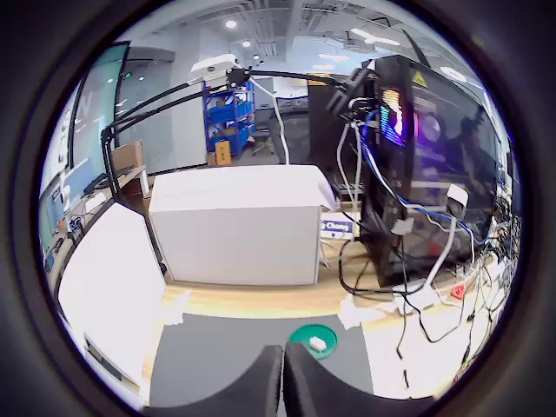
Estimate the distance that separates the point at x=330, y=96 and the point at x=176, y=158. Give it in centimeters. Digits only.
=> 438.1
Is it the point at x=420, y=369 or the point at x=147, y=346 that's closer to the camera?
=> point at x=420, y=369
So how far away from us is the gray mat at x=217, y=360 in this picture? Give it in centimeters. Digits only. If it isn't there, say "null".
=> 33.5
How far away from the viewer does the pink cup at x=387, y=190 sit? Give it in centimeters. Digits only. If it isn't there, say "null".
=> null
